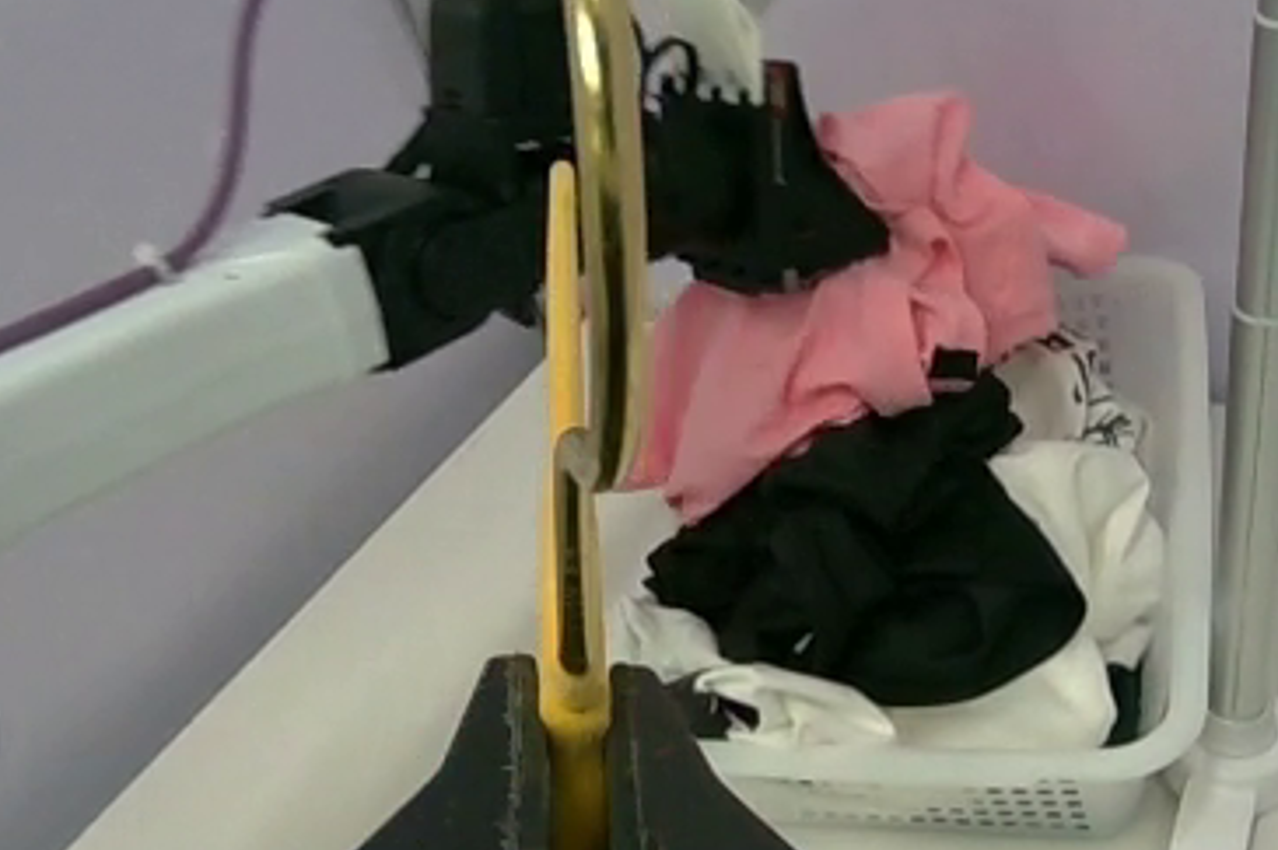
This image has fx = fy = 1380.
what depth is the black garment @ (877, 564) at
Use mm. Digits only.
573
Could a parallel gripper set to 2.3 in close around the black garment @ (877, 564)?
No.
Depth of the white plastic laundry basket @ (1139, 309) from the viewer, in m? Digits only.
0.738
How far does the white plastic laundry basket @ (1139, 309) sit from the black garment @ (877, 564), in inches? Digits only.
10.8
